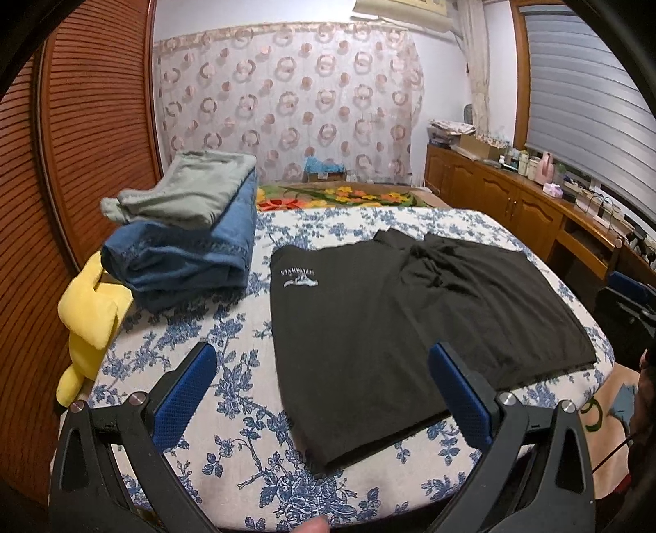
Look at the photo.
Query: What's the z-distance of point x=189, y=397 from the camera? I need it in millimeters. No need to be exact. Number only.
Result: 78
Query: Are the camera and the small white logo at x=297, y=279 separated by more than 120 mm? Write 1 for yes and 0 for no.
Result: 1
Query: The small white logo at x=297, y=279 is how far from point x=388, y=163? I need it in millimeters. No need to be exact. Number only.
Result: 2122
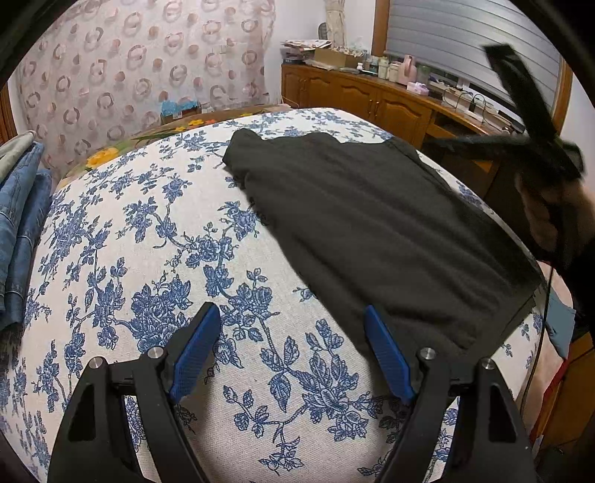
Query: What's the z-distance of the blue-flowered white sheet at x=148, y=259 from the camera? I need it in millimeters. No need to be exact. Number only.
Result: 140
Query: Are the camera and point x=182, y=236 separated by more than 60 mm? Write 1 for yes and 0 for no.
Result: 1
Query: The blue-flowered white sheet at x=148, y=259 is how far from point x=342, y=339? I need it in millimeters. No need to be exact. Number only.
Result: 137
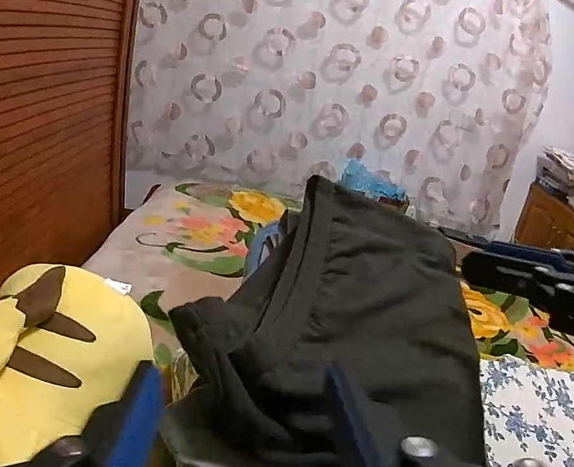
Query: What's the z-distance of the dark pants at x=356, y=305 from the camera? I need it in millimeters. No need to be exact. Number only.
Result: 199
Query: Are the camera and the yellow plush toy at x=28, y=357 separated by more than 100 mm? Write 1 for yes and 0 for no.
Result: 1
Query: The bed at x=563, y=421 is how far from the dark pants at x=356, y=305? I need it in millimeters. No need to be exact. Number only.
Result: 320
